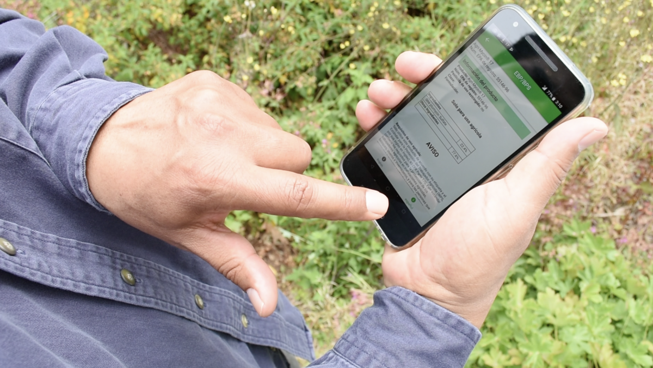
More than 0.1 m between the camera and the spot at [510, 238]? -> Yes
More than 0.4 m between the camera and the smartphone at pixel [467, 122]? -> No
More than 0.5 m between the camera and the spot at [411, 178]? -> No
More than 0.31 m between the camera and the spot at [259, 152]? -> No
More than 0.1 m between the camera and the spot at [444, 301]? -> Yes
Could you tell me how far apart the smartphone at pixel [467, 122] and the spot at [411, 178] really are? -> Approximately 4.3 cm
